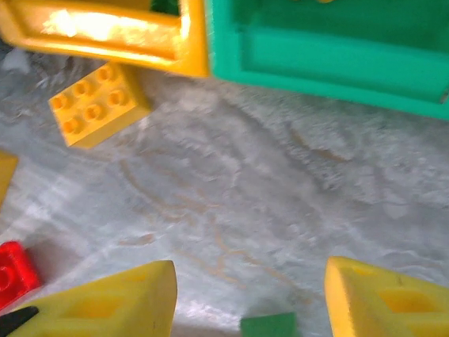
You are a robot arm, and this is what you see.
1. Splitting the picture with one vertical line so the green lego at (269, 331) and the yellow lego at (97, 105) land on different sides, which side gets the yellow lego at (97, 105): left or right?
left
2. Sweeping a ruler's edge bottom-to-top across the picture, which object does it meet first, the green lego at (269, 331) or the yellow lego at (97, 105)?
the green lego
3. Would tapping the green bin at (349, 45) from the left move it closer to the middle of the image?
no
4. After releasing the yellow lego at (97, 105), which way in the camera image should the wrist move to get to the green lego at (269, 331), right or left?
right
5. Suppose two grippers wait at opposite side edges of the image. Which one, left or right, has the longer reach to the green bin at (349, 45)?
left
